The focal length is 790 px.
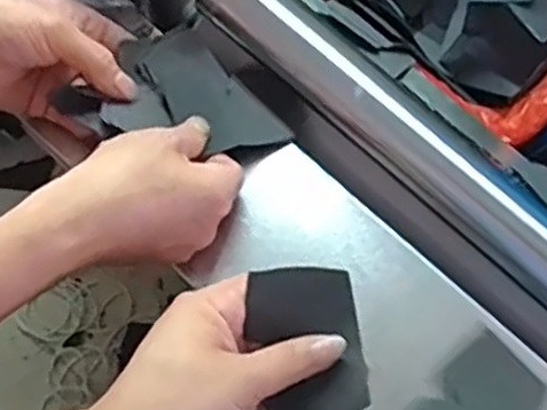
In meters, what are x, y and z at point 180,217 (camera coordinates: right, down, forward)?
(-0.046, 0.006, 0.388)

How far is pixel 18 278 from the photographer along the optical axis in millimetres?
349

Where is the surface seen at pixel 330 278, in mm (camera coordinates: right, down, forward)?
(27, 35, 370)

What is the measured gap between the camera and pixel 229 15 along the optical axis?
0.473 metres

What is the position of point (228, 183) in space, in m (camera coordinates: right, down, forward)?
(-0.023, -0.011, 0.411)

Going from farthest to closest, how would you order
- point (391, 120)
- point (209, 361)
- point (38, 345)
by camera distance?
point (38, 345) > point (391, 120) > point (209, 361)

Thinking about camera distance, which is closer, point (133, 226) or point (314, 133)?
point (133, 226)

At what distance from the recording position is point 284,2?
0.474 meters

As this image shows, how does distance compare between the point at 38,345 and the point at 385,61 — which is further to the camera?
the point at 38,345

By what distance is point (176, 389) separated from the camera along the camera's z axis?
33.6 centimetres

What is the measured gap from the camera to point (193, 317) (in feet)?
1.180

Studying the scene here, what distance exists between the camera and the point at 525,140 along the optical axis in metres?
0.552

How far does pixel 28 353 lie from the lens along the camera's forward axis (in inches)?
23.75

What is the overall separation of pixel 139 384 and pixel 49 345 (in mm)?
290

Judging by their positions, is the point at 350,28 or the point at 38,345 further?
the point at 38,345

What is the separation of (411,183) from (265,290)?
6.57 inches

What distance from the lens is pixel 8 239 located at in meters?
0.346

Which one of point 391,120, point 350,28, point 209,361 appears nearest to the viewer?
point 209,361

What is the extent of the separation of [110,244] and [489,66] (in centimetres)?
37.3

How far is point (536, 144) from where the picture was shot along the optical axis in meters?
0.549

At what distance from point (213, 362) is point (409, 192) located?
20.9 centimetres
